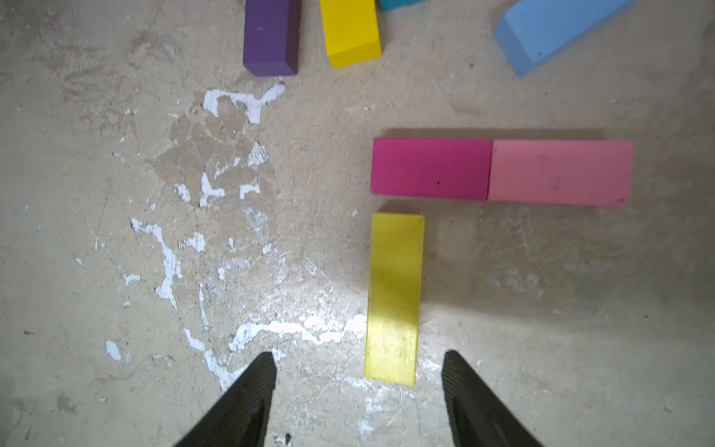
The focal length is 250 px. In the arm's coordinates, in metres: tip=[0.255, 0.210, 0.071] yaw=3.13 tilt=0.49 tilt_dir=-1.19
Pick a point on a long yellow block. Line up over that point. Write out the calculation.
Long yellow block: pixel (394, 298)
Spot straight below the gripper: (374, 317)
Gap right in the picture ≈ 0.011 m
Gap up in the picture ≈ 0.010 m
Picture right, in the arm's axes = (cos(yaw), sin(yaw)) = (cos(3.13), sin(3.13)) = (-1.000, 0.012)
Picture up, in the arm's axes = (-sin(yaw), cos(yaw)) = (-0.012, -1.000)
Move = gap right × picture right + gap up × picture up = 0.011 × (-1.000, 0.012) + 0.010 × (-0.012, -1.000) = (-0.011, -0.010) m
Goal = tip + move = (0.255, 0.210) + (-0.011, -0.010) = (0.244, 0.200) m
Distance to move = √((-0.011)² + (-0.010)²) = 0.015 m
Lined up already (within 0.02 m)? 0.015 < 0.02, so yes
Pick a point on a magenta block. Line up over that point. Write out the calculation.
Magenta block: pixel (431, 168)
Spot straight below the gripper: (374, 317)
Gap right in the picture ≈ 0.030 m
Gap up in the picture ≈ 0.076 m
Picture right, in the arm's axes = (cos(yaw), sin(yaw)) = (cos(3.13), sin(3.13)) = (-1.000, 0.012)
Picture up, in the arm's axes = (-sin(yaw), cos(yaw)) = (-0.012, -1.000)
Move = gap right × picture right + gap up × picture up = 0.030 × (-1.000, 0.012) + 0.076 × (-0.012, -1.000) = (-0.031, -0.076) m
Goal = tip + move = (0.255, 0.210) + (-0.031, -0.076) = (0.224, 0.134) m
Distance to move = √((-0.031)² + (-0.076)²) = 0.082 m
Lined up already (within 0.02 m)? 0.082 ≥ 0.02, so no
